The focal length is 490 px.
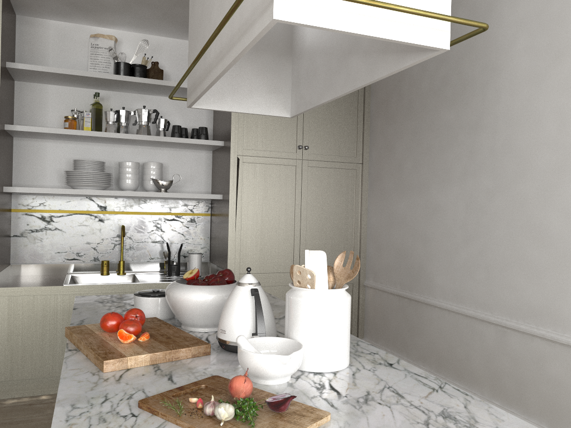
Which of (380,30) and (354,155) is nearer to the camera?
(380,30)

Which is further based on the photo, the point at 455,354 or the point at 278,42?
the point at 455,354

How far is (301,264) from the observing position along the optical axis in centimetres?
349

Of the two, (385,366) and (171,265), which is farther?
(171,265)

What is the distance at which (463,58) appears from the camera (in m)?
2.73

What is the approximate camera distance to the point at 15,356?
2836 mm

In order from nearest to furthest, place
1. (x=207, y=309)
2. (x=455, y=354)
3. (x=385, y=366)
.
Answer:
1. (x=385, y=366)
2. (x=207, y=309)
3. (x=455, y=354)

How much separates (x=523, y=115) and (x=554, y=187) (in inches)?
15.5

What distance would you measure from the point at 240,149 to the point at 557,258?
1.99 metres

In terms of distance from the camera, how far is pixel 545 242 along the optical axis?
2.21 m

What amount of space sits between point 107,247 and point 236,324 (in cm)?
240

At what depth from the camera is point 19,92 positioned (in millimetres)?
3284

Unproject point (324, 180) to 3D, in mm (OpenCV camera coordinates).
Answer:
(278, -238, 3549)

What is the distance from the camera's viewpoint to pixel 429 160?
9.82ft

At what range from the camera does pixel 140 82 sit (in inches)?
127

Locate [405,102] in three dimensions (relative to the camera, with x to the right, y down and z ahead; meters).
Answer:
(0.79, -0.73, 3.23)

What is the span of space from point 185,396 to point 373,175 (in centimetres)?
277

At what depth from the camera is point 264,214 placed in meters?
3.39

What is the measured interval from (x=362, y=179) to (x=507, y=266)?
1.42 meters

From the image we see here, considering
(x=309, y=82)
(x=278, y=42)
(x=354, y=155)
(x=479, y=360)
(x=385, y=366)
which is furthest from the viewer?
(x=354, y=155)

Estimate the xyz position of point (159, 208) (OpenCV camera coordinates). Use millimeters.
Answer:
(-919, -43, 3615)

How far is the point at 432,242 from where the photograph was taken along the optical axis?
294 cm

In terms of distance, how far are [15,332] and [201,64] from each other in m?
2.16
